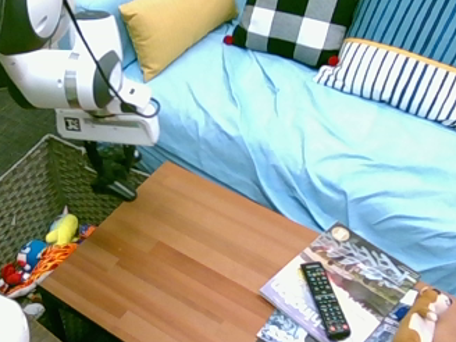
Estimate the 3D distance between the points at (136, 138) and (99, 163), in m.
0.121
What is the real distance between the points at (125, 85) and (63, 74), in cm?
17.6
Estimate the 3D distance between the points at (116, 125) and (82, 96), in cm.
17.5
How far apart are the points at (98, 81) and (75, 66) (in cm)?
4.3
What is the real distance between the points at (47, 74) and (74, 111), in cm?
18.2
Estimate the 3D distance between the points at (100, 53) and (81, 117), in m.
0.202
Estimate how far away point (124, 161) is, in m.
1.099
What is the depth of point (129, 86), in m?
1.008
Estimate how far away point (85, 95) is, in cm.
86.5
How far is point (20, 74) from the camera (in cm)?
81.8
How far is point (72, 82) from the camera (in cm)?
85.6
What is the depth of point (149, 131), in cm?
101.9
